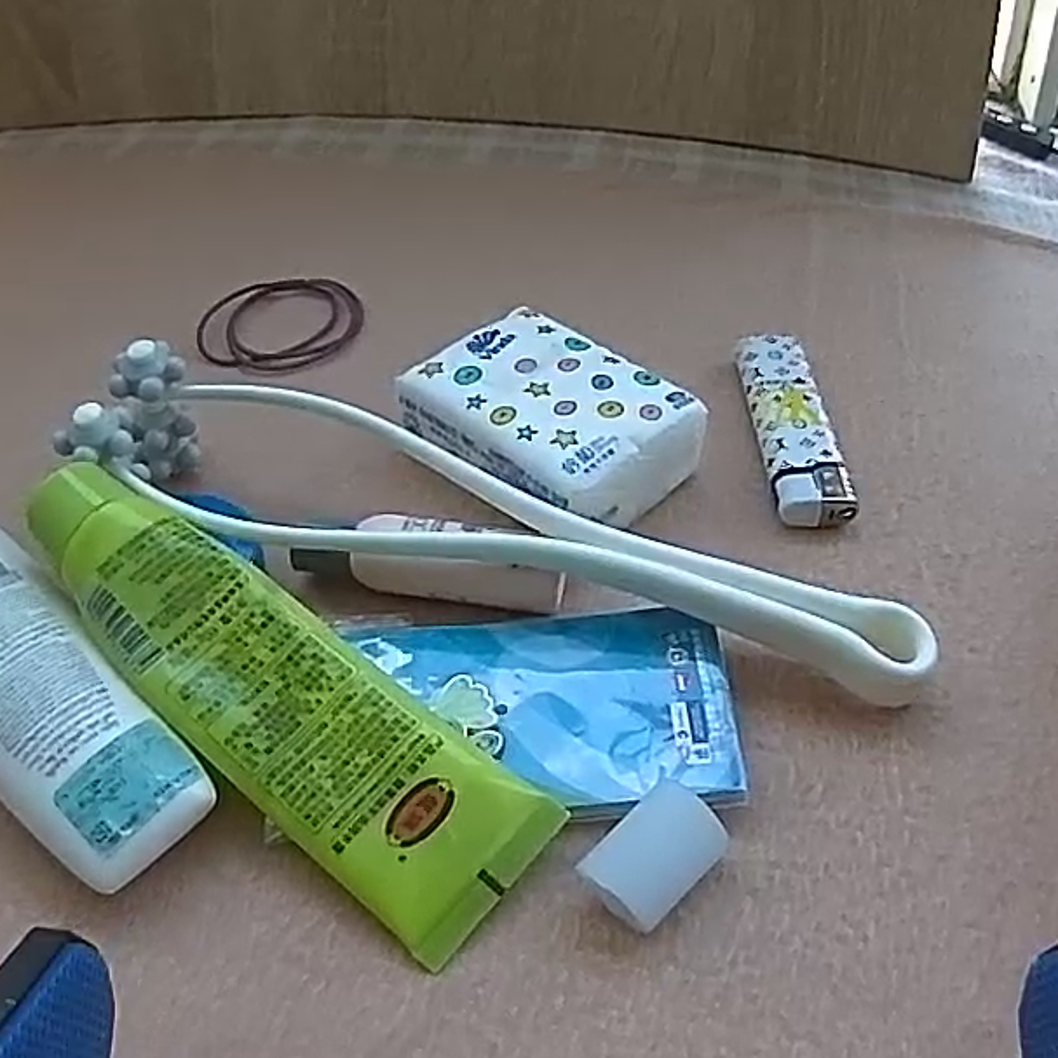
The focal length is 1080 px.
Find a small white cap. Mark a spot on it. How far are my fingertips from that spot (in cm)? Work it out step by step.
Where the fingertips would meet: pixel (569, 926), depth: about 12.9 cm
Small white cap: pixel (647, 863), depth: about 22.0 cm
Forward = object depth - fingertip depth = 22.0 - 12.9 = 9.1 cm
Right of the fingertips: about 1.7 cm
Down from the fingertips: about 1.2 cm
Total distance = sqrt(forward^2 + right^2 + down^2) = sqrt(9.1^2 + 1.7^2 + 1.2^2) = 9.3 cm
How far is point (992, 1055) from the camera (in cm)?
20.1
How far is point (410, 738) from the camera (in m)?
0.23
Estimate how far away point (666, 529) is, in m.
0.30
